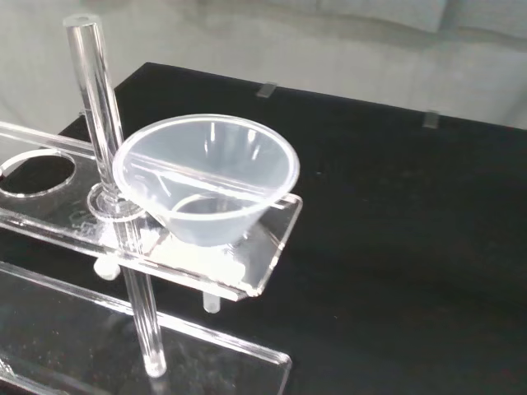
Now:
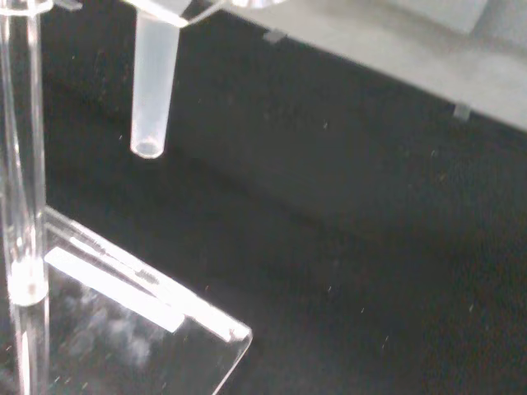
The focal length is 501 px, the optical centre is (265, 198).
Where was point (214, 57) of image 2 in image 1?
hidden
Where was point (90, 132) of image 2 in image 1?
hidden
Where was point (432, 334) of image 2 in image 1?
[411, 328]
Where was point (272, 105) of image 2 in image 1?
hidden
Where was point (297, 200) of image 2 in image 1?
[307, 247]
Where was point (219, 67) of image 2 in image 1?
hidden
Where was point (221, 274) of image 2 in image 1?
[266, 322]
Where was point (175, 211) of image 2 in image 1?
hidden
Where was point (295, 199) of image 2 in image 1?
[305, 247]
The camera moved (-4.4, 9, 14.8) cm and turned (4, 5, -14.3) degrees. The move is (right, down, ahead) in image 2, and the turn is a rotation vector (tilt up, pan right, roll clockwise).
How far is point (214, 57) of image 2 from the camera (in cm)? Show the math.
Match in image 1: hidden, so can't triangulate
Depth: about 54.3 cm
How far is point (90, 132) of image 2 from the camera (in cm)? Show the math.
Match in image 1: hidden, so can't triangulate
Depth: about 37.1 cm
